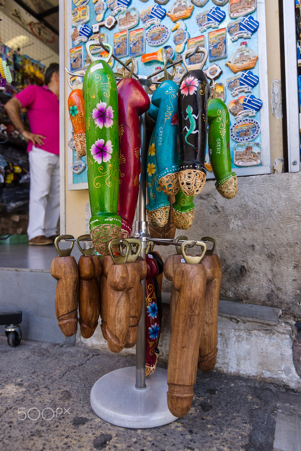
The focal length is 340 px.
How long is the man standing at its longest point? Give it in feet. No need to be exact. 6
Find the distance between the man standing and the camera. Give it in feet. No need to be exact. 11
From the camera, how far is the white trousers? Give it in feet. No need to be exact. 11
